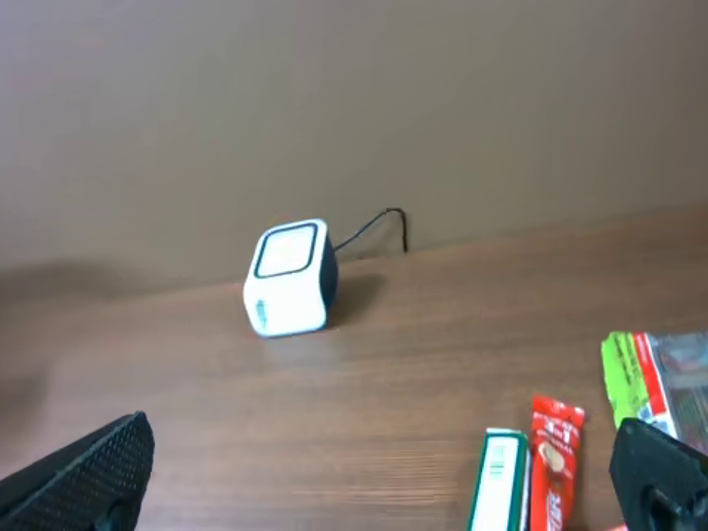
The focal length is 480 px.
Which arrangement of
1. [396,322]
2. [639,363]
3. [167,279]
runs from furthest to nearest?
[167,279], [396,322], [639,363]

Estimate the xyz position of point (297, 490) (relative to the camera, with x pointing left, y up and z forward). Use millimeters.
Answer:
(39, -156, 334)

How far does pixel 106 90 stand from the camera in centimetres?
63.1

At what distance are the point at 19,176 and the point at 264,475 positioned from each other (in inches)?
24.79

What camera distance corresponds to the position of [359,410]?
388mm

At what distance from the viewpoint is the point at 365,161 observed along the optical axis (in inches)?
23.79

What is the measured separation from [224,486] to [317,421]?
82mm

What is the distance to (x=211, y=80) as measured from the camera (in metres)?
0.59

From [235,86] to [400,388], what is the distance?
1.374 feet

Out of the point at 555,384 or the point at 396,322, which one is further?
the point at 396,322

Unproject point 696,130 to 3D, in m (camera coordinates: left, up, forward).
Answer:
(-0.382, 0.150, 0.505)

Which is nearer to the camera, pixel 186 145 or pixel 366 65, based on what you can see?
pixel 366 65

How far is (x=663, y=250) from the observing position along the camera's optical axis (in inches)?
18.43

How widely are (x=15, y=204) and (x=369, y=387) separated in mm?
654

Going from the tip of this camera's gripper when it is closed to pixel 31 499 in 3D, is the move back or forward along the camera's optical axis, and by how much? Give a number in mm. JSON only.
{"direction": "back", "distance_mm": 28}

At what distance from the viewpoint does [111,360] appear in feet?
1.98

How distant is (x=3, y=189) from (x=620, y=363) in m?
0.84

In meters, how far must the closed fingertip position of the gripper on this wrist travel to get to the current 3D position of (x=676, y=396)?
0.27

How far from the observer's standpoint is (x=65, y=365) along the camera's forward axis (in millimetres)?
629

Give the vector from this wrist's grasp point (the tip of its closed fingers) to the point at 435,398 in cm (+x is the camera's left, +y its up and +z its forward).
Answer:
(-5.9, -7.1, 27.9)

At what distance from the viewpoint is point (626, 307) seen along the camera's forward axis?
40.4 centimetres

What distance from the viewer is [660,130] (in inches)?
20.21

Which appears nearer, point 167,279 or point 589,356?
point 589,356

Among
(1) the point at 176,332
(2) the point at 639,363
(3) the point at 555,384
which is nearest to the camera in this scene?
(2) the point at 639,363

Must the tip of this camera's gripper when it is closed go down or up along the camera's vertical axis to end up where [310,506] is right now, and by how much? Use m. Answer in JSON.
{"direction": "down", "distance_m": 0.125}

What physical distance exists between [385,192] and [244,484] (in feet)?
1.27

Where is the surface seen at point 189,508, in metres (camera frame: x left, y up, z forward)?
(0.117, -0.174, 0.349)
